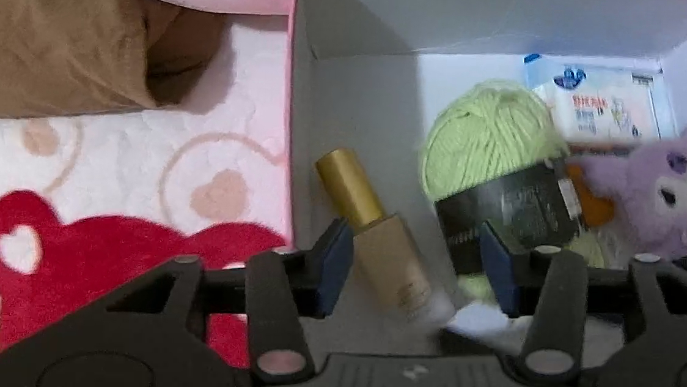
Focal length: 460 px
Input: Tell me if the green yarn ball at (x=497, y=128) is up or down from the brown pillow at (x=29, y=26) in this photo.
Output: down
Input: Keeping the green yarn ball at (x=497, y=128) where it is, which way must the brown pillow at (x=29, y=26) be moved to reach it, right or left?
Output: right
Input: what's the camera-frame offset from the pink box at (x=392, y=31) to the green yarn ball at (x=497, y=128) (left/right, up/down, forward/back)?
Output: right 2.1 inches; down 2.3 inches; back 2.2 inches
